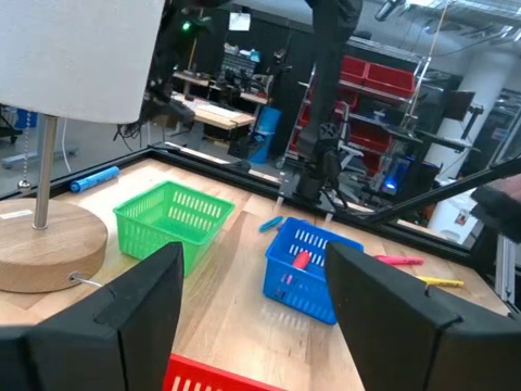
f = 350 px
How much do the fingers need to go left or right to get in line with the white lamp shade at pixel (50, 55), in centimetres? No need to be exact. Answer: Left 14cm.
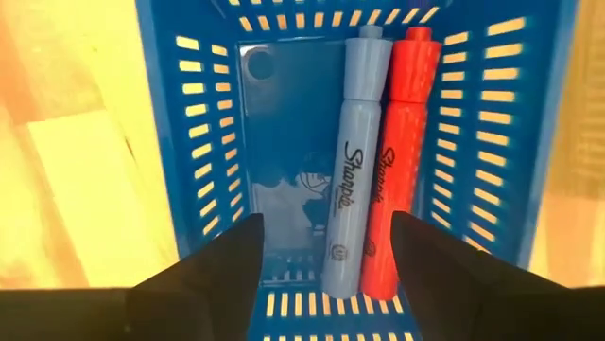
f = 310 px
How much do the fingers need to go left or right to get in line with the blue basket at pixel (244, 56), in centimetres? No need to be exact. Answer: Left 3cm.
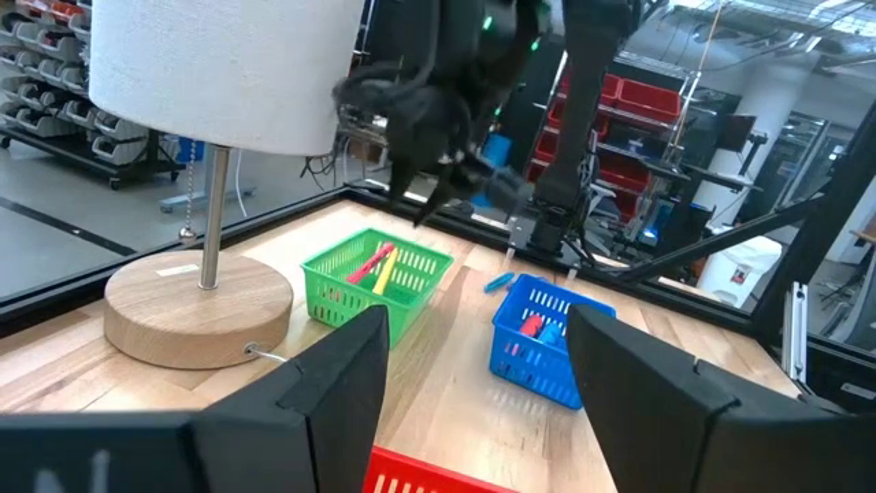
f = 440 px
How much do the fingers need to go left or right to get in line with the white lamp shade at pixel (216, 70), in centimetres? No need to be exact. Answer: Left 14cm.
